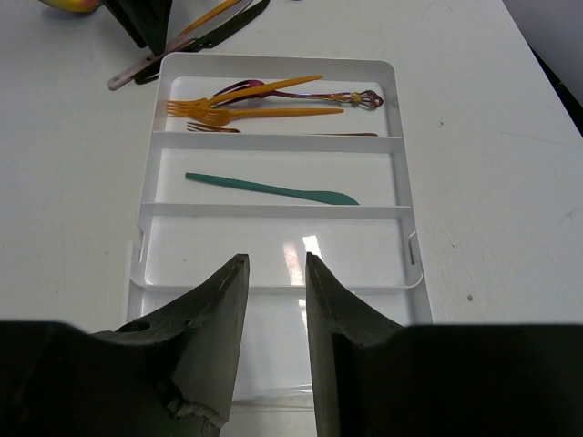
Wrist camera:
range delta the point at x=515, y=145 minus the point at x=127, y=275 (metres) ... 0.116
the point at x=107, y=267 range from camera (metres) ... 0.349
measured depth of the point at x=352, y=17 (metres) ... 0.481
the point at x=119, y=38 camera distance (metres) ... 0.448
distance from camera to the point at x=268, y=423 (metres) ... 0.311
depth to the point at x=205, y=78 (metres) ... 0.430
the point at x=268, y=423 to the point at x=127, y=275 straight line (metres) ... 0.178
